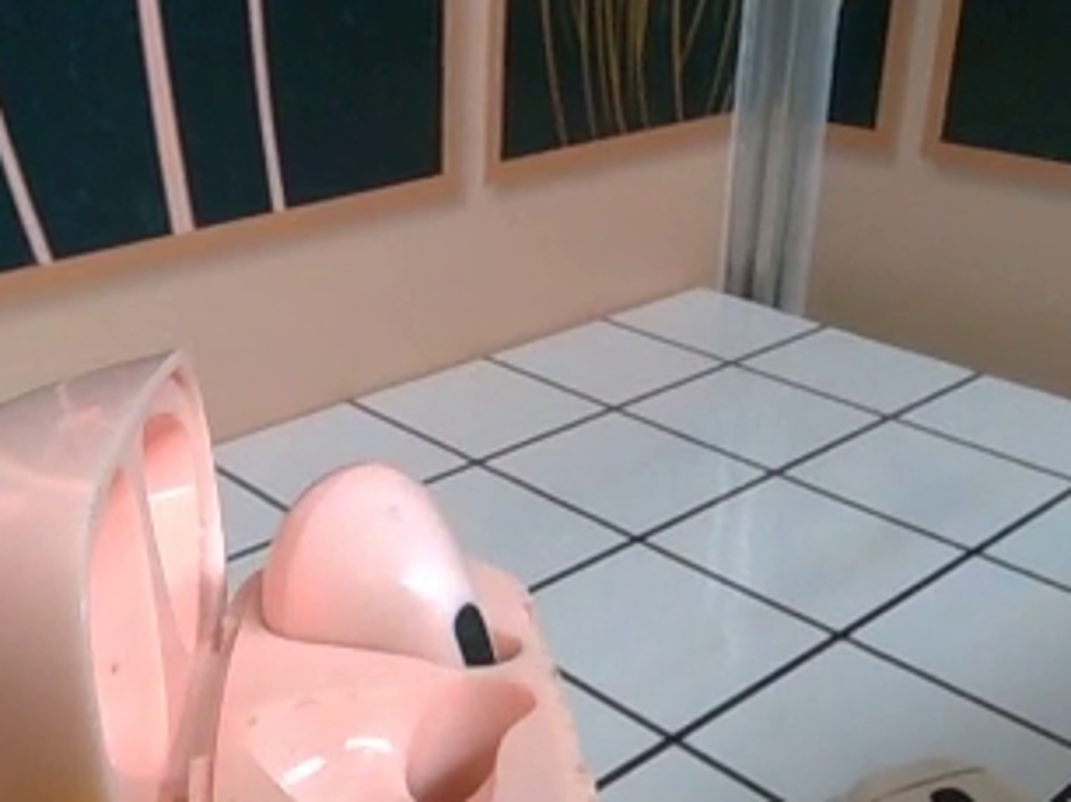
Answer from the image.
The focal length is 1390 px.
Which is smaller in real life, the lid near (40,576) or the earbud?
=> the earbud
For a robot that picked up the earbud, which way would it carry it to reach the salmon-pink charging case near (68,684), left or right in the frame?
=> left
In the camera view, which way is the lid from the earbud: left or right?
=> left
